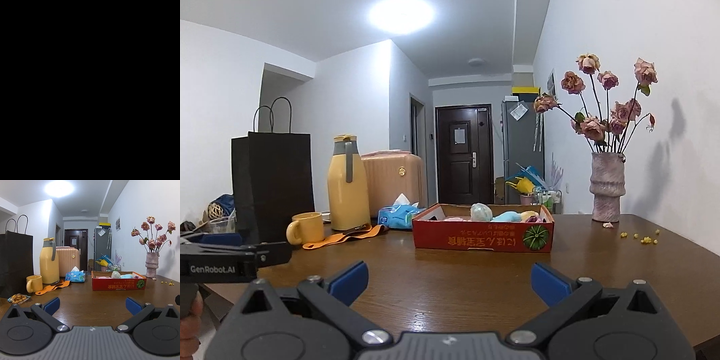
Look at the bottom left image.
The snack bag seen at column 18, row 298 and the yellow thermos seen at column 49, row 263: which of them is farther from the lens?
the yellow thermos

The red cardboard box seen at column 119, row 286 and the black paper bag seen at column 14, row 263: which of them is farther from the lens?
the red cardboard box

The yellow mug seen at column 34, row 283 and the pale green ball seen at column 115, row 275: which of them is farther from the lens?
the pale green ball

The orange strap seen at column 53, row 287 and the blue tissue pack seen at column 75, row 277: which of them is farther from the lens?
the blue tissue pack

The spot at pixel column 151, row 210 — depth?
102.1 cm

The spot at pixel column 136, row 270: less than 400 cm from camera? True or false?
true

